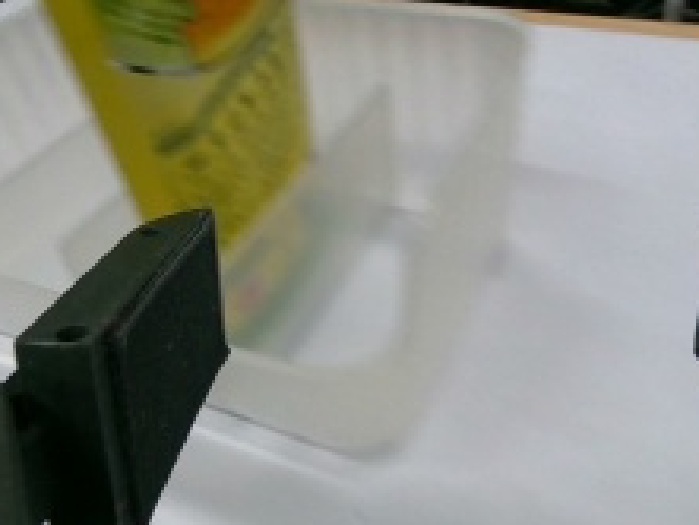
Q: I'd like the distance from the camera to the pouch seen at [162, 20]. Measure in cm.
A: 18.2 centimetres.
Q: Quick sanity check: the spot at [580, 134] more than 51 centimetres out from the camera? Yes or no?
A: No.
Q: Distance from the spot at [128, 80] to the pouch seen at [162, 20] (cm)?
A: 1.8 centimetres.
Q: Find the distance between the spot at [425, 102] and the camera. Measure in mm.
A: 275 millimetres.
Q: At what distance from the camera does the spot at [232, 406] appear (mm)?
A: 235 millimetres.
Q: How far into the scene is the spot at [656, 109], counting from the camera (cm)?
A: 34.6 centimetres.
